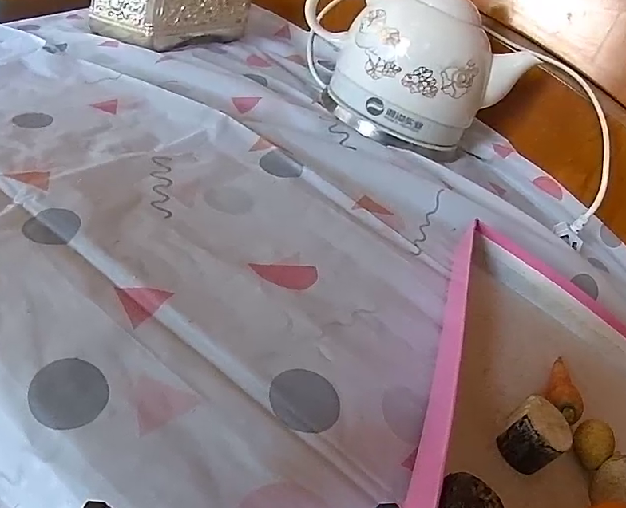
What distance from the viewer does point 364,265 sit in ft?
0.94

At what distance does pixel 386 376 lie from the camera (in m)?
0.22

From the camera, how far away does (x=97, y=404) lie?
15.7 centimetres

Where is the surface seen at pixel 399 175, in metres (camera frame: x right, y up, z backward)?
(0.068, 0.064, -0.380)

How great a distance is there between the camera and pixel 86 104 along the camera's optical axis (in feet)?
1.14

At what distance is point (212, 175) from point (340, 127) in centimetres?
15.3

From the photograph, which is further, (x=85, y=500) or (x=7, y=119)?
(x=7, y=119)

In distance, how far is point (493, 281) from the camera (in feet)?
1.07

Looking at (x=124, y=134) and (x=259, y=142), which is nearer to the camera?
(x=124, y=134)

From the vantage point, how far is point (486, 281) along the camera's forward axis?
322mm

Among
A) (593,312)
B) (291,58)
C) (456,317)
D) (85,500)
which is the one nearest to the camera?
(85,500)

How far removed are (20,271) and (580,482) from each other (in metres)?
0.30

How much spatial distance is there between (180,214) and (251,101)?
19.7cm

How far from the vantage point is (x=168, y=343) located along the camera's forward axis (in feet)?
0.62

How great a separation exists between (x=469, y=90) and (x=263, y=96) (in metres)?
0.19

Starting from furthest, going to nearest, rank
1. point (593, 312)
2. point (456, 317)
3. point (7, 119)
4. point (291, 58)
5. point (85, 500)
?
point (291, 58) → point (593, 312) → point (7, 119) → point (456, 317) → point (85, 500)

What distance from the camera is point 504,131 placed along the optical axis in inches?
21.65

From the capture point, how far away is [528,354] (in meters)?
0.28

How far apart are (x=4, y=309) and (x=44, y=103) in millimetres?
230

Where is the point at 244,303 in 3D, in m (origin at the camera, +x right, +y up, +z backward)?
(-0.031, -0.023, -0.224)

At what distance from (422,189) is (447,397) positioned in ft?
0.71

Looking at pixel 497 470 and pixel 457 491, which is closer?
pixel 457 491

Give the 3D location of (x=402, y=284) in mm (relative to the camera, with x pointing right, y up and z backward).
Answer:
(53, -16, -286)
